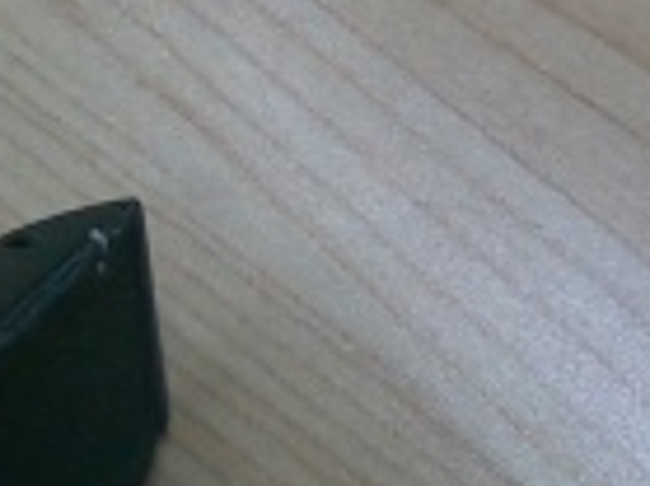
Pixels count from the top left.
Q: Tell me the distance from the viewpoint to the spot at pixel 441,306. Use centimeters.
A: about 10.4 centimeters
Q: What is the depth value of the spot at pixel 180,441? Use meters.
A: about 0.104 meters
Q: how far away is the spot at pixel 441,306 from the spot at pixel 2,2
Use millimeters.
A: about 66 millimeters
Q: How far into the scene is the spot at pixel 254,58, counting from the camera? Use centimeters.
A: about 12.0 centimeters
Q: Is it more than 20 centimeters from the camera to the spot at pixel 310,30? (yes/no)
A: no
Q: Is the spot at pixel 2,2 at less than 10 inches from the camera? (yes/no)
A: yes
